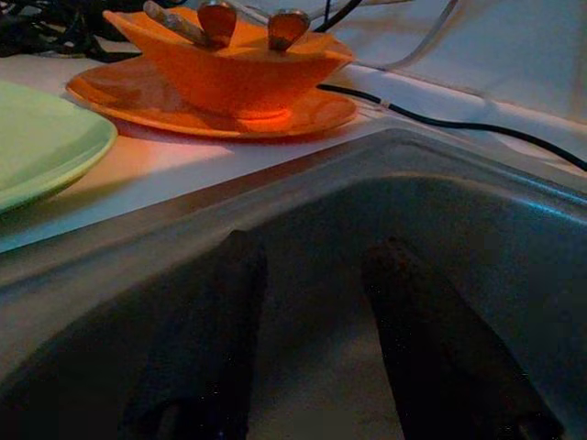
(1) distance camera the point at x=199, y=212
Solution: It's about 16.9 centimetres away.
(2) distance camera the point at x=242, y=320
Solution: It's about 7.0 centimetres away.
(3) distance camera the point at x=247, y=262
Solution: It's about 8.8 centimetres away.
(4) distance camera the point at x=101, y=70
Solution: It's about 30.9 centimetres away.
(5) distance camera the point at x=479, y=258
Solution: It's about 27.3 centimetres away.
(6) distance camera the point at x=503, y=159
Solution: It's about 30.7 centimetres away.
